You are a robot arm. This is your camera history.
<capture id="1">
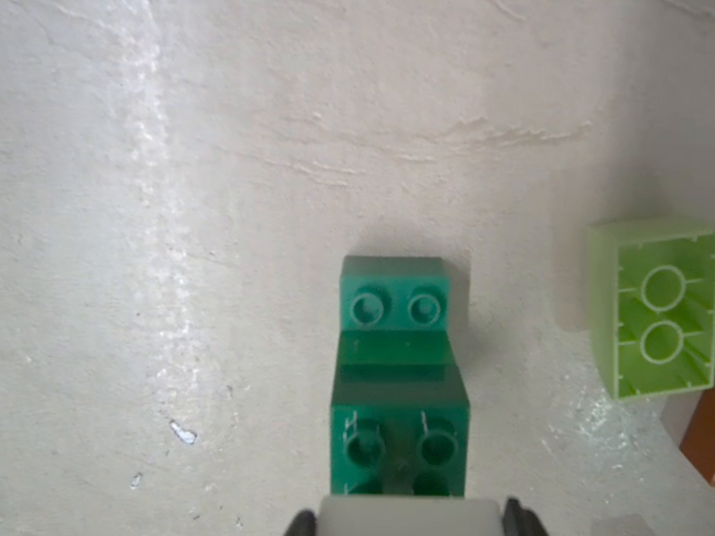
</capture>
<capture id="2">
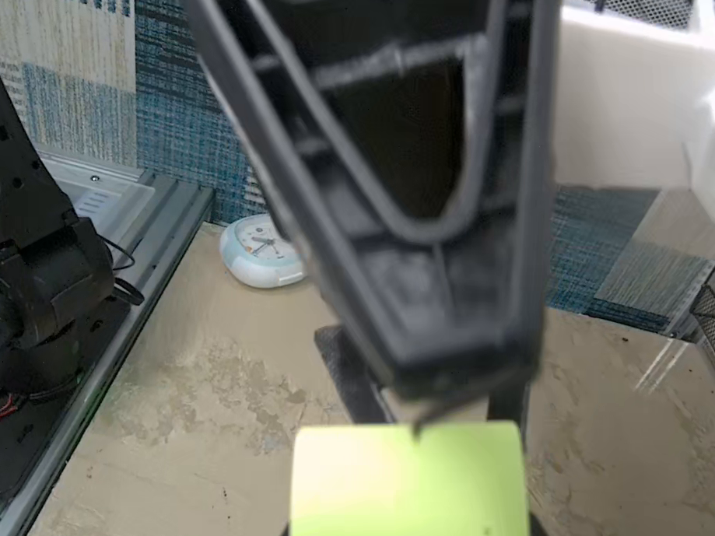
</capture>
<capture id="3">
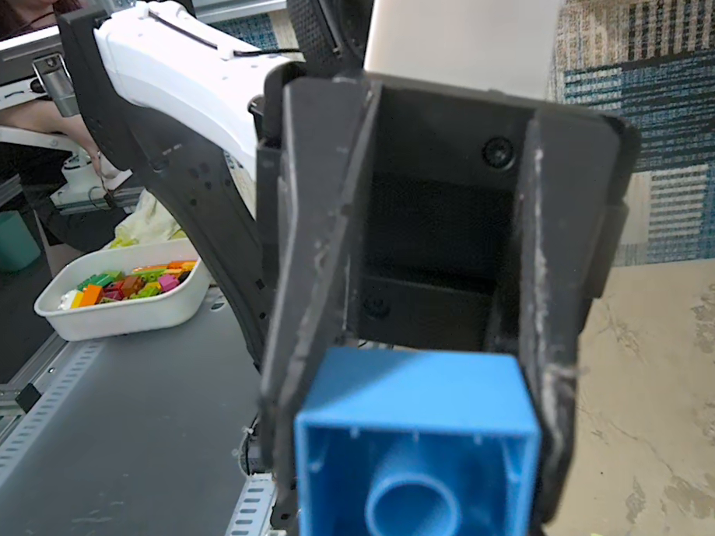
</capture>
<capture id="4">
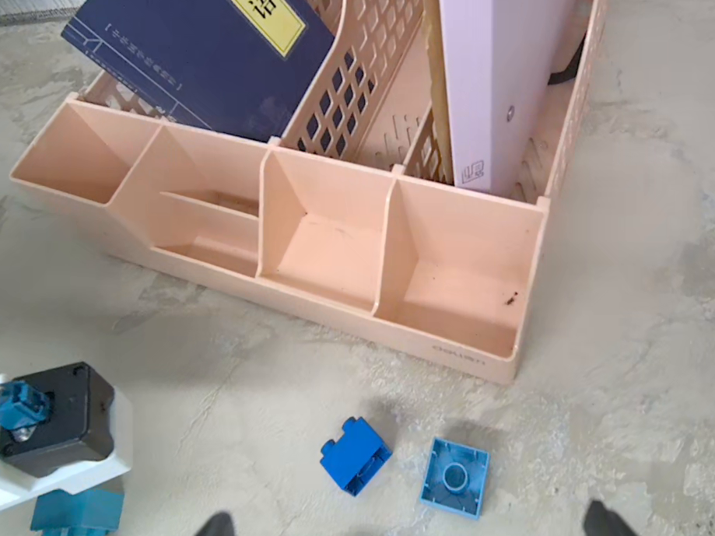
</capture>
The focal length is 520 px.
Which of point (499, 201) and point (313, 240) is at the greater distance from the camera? point (313, 240)
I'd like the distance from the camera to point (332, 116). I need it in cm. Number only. 37.0
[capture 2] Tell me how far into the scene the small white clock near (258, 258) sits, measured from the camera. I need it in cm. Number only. 60.4
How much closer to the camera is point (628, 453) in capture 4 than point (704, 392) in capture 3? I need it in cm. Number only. 22.1
